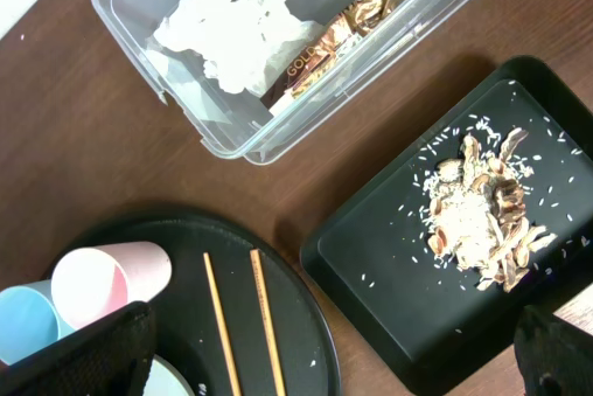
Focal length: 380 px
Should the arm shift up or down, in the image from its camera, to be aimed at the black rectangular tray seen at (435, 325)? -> Down.
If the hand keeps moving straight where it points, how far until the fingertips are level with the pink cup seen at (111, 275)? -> 211 millimetres.
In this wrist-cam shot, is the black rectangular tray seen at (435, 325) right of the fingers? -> Yes.
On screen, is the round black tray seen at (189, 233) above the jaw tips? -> Yes.
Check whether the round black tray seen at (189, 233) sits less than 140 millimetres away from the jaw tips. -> No.
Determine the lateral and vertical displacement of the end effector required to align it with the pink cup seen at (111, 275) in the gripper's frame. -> Left: 208 millimetres; down: 151 millimetres.
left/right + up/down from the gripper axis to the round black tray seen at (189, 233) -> Left: 153 millimetres; down: 141 millimetres.
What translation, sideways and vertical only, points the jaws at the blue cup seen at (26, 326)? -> Left: 304 millimetres; down: 210 millimetres.
